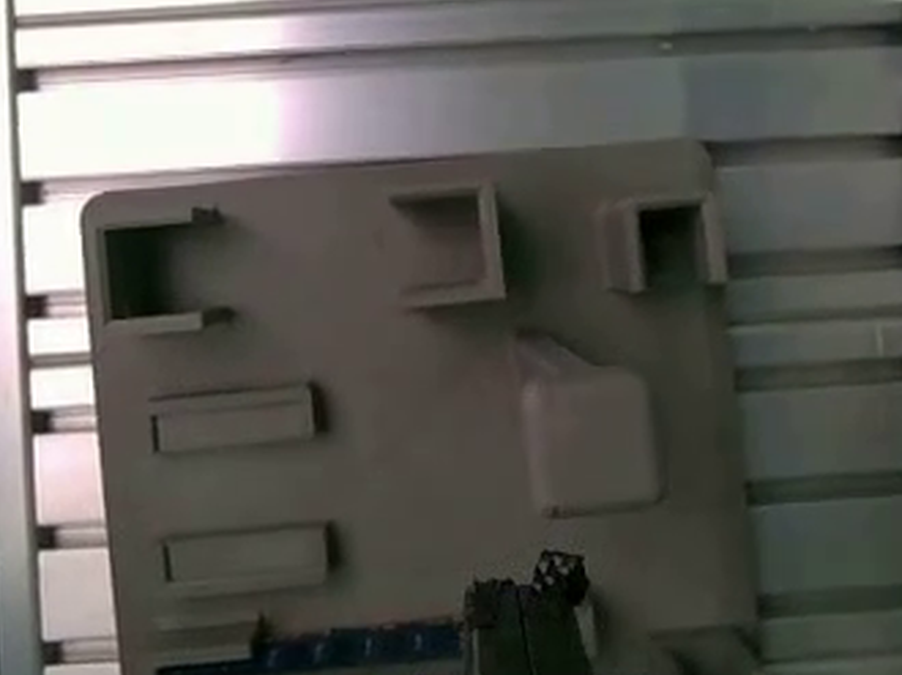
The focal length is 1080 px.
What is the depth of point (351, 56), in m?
0.383
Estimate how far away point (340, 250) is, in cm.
37.1
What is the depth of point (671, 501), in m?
0.371
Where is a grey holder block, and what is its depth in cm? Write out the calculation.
Location: (583, 411)
Opposite edges: (522, 429), (650, 411)
Span in pixels = sqrt((650 - 522)**2 + (429 - 411)**2) = 129 px
Physical span ~ 2.8 cm
Distance = focal length * physical span / span in pixels = 1080 * 2.8 / 129 = 23.4 cm
